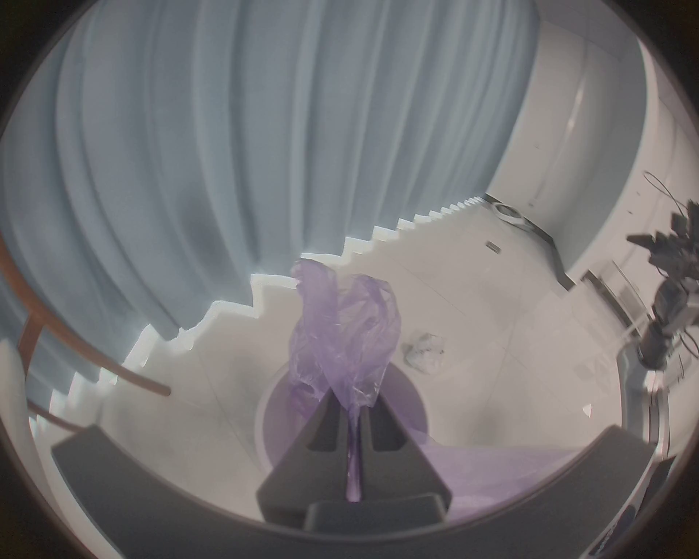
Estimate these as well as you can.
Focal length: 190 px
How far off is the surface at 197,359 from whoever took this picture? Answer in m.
0.40 m
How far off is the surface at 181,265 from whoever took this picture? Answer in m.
0.35 m
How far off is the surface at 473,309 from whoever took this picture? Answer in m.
0.67 m
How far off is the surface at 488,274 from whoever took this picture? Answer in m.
0.84 m
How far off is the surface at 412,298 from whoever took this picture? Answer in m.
0.66 m
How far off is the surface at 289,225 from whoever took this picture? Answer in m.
0.48 m
